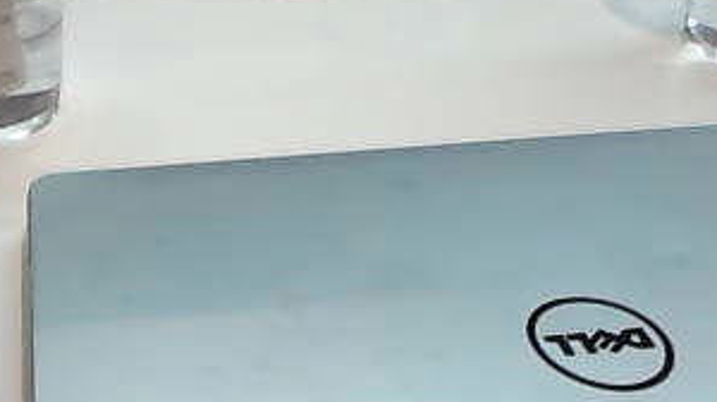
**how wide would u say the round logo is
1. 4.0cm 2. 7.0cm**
1. 4.0cm

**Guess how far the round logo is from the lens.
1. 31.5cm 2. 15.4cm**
1. 31.5cm

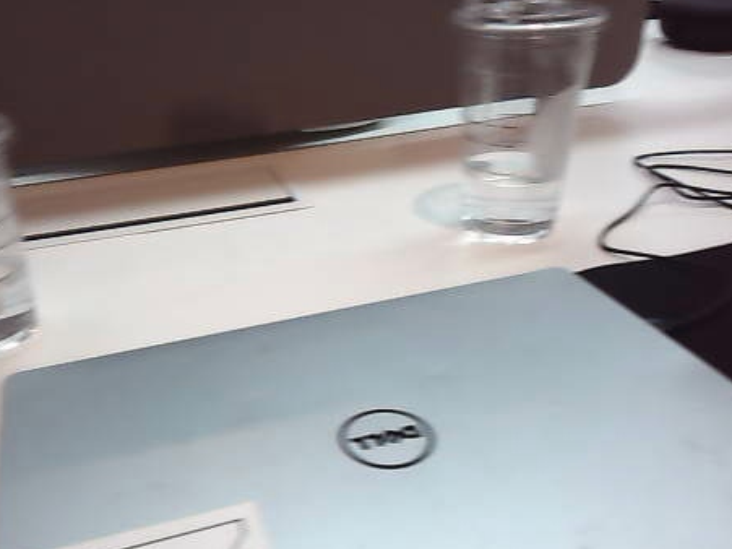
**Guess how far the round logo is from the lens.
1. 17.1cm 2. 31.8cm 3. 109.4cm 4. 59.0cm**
2. 31.8cm

